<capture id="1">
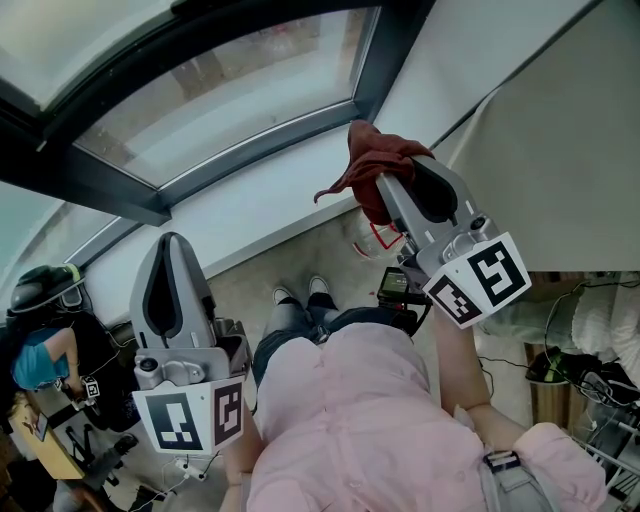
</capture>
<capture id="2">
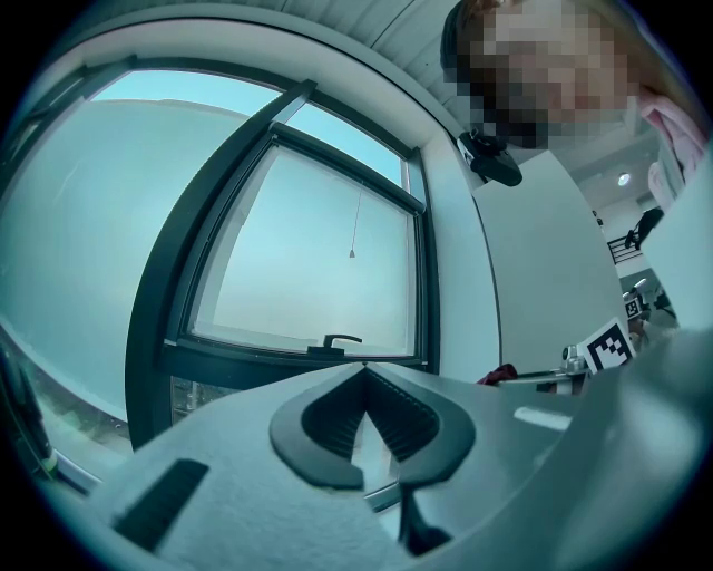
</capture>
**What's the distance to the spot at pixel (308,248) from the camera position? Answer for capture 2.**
~569 mm

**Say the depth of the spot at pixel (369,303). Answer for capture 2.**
~659 mm

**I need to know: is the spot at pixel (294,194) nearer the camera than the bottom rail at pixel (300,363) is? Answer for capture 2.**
Nope

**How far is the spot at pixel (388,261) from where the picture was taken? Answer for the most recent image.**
~765 mm

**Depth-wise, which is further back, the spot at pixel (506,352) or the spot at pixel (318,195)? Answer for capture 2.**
The spot at pixel (318,195)

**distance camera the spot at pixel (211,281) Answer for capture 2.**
~384 mm

